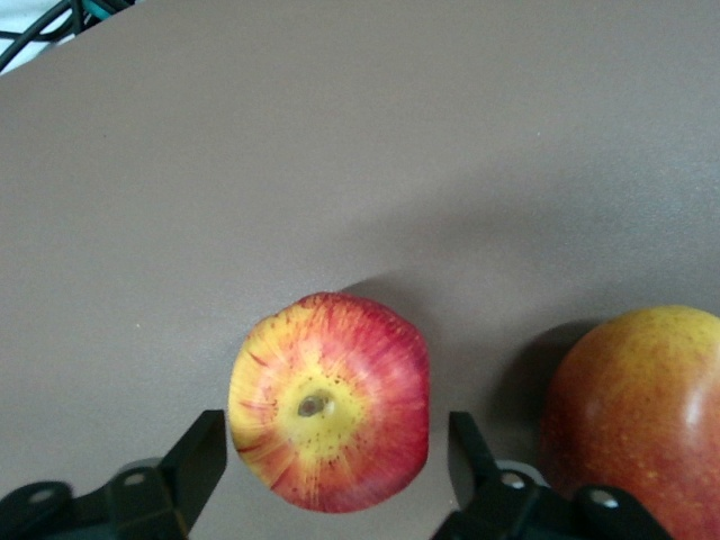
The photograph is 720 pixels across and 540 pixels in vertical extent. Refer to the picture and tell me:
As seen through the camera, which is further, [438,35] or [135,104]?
[135,104]

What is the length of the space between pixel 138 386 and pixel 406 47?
0.200 meters

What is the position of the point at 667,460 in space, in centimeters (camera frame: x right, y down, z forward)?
(8.7, 5.3, 12.3)

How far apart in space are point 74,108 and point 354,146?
5.72 inches

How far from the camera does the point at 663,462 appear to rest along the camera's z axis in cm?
12.3

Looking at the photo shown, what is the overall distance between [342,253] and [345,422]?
0.276 ft

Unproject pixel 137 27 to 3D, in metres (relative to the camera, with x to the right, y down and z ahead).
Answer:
(-0.112, -0.122, 0.214)

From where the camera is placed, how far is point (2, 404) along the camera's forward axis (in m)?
0.217

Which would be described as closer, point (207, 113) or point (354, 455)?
point (354, 455)

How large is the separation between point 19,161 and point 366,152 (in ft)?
0.586

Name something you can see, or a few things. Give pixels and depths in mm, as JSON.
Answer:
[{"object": "red-and-yellow mango-like fruit", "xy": [646, 415], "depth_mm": 127}]

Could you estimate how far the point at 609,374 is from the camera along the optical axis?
137mm

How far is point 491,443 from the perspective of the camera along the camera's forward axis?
181 millimetres

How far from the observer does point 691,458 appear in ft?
0.403

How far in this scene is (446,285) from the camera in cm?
18.7

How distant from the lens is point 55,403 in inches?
8.36

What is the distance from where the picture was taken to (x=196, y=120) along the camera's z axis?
0.207 meters

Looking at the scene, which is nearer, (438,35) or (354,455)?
(354,455)
